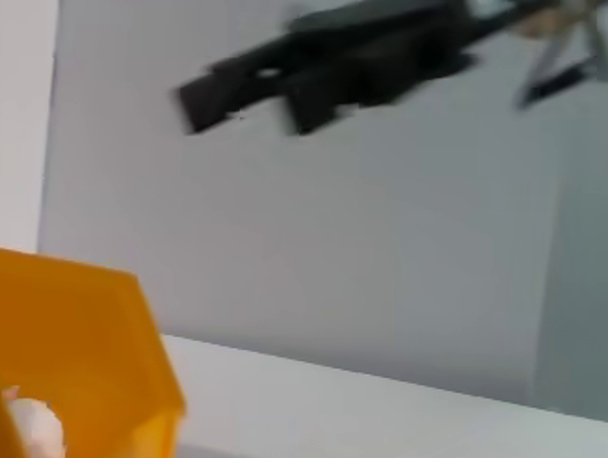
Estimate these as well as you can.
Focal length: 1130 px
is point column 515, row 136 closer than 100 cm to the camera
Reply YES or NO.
YES

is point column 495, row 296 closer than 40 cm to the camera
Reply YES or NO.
NO

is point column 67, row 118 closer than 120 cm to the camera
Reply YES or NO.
YES

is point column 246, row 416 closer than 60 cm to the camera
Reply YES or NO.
NO

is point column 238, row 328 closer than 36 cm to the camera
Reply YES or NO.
NO

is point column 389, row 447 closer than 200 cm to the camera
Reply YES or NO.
YES

